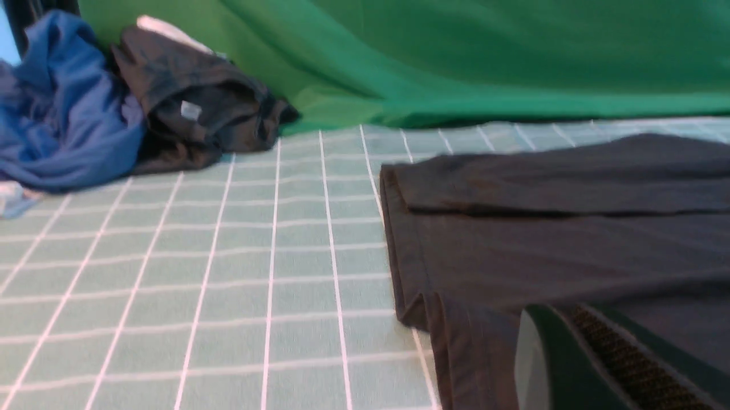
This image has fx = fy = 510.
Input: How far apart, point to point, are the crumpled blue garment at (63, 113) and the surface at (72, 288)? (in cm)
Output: The crumpled blue garment at (63, 113) and the surface at (72, 288) sit about 21.1 cm from each other.
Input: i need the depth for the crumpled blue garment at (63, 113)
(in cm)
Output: Relative to the camera, the crumpled blue garment at (63, 113) sits at a depth of 49.4 cm.
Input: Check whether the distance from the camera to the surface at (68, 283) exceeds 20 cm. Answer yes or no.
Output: Yes.
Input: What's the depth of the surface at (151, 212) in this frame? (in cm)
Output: From the viewpoint of this photo, the surface at (151, 212) is 45.5 cm away.
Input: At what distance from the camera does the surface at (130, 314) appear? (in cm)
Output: From the viewpoint of this photo, the surface at (130, 314) is 34.7 cm away.
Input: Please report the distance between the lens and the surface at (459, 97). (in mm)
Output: The depth of the surface at (459, 97) is 626 mm.
